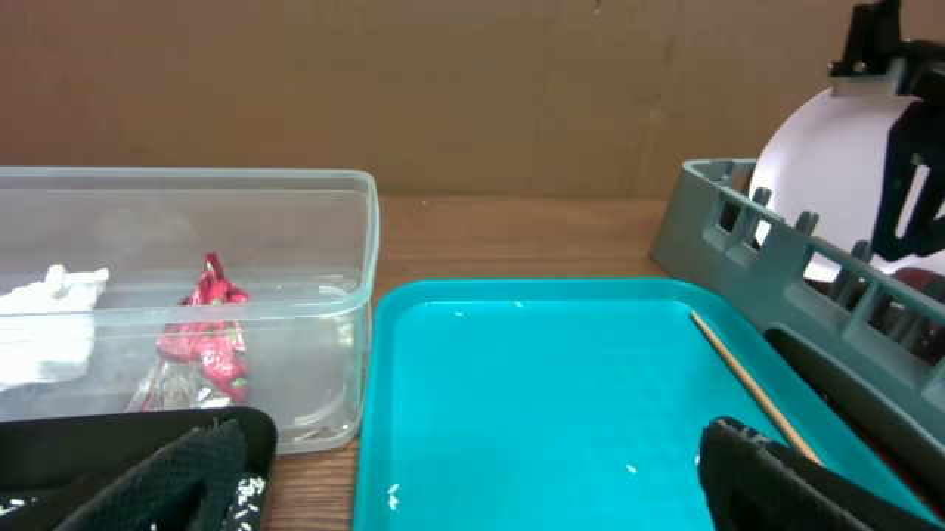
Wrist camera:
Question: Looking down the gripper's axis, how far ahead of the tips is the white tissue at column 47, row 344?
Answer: roughly 0.105 m

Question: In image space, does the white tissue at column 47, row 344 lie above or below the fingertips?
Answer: above

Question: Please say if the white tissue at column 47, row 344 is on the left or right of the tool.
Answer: left

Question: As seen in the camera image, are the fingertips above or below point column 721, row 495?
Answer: above

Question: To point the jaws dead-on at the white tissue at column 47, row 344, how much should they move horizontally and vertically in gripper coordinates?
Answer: 0.192 m left / 0.053 m down

